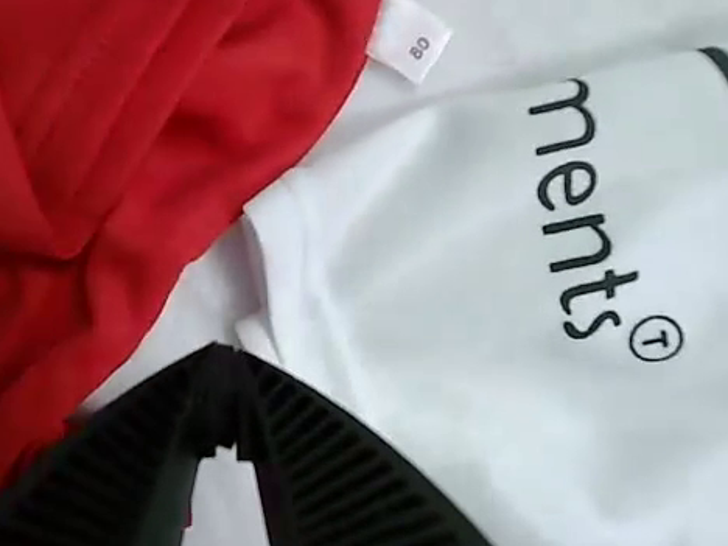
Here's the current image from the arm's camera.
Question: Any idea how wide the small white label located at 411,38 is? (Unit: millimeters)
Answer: 16 millimeters

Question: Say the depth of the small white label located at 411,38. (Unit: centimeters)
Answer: 15.5 centimeters

